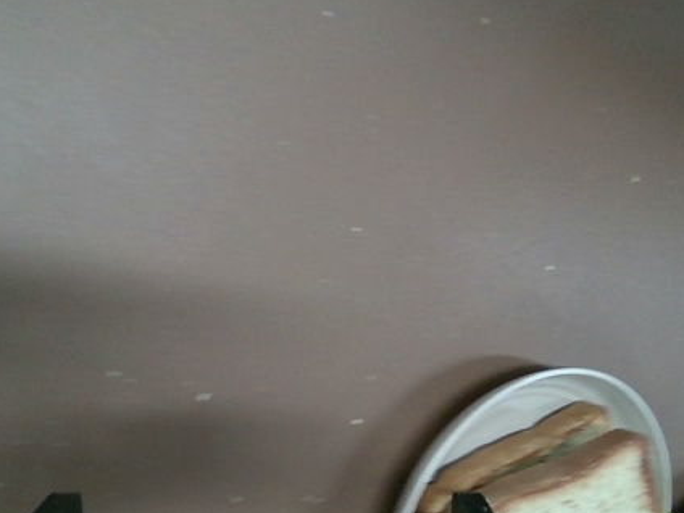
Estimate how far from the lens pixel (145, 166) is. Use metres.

0.252 m

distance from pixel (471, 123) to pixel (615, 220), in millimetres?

120 mm

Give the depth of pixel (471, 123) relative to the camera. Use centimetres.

32.6 cm

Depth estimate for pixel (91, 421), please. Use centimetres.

25.1 cm

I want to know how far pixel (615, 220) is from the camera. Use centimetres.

38.0 cm

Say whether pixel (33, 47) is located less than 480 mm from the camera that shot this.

yes

